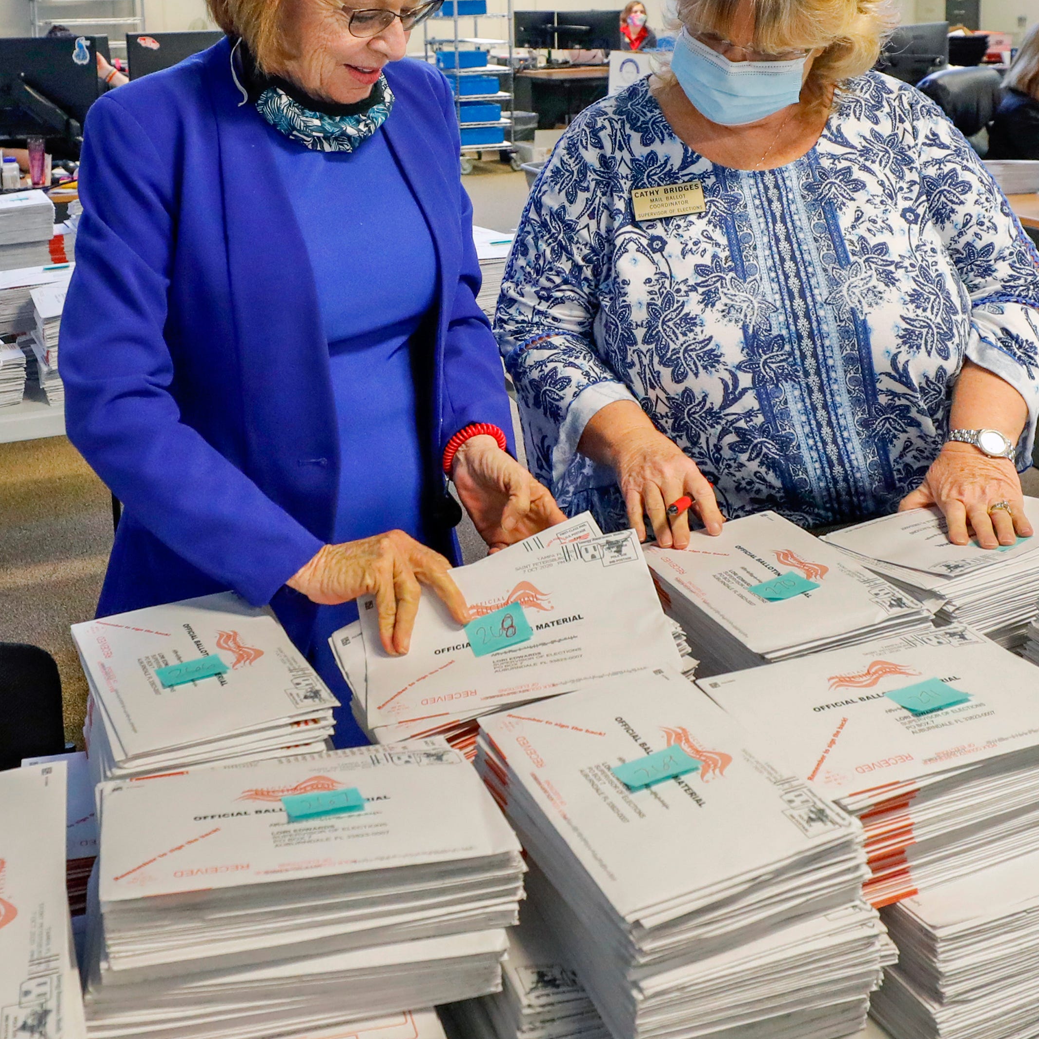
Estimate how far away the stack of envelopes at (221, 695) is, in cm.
112.8
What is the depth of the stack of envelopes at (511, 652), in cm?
120.9
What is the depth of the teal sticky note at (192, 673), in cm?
115.2
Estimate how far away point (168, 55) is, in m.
4.973
